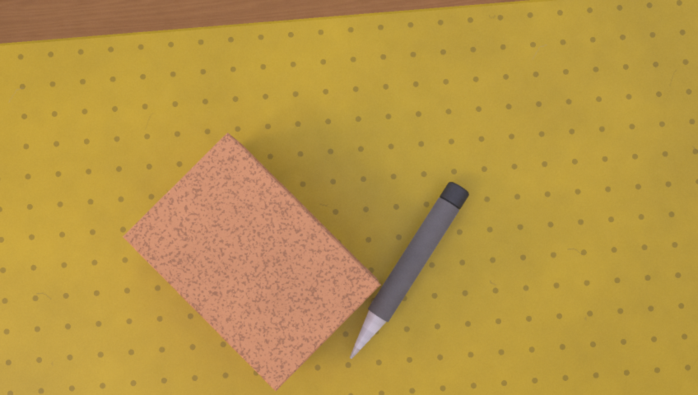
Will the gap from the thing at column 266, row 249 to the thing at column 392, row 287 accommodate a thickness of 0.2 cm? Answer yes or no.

Yes.

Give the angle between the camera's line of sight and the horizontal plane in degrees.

87°.

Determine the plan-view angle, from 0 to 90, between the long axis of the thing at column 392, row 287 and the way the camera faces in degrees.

32°.

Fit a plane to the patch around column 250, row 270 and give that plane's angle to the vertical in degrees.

90°.

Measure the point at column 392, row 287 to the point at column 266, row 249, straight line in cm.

7.6 cm.

